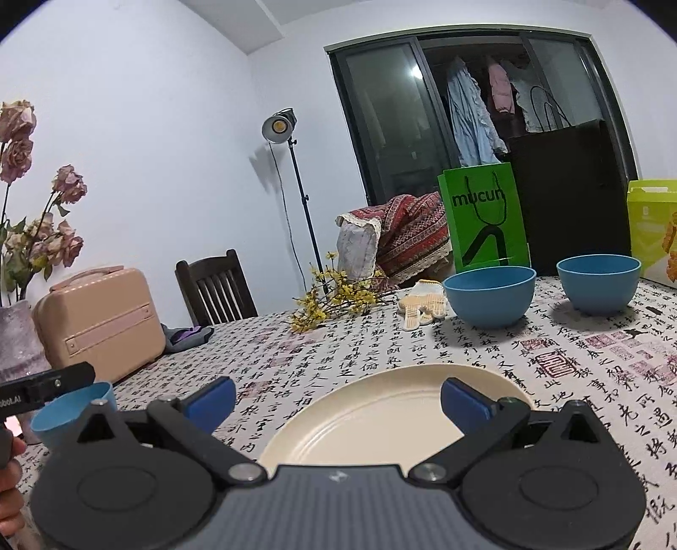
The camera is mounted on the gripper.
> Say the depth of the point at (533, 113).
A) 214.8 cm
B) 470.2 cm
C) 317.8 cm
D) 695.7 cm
A
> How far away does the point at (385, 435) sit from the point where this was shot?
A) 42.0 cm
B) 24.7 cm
B
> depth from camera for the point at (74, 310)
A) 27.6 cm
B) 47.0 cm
B
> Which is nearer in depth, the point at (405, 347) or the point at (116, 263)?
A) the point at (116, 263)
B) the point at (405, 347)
B
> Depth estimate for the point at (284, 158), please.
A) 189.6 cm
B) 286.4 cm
A
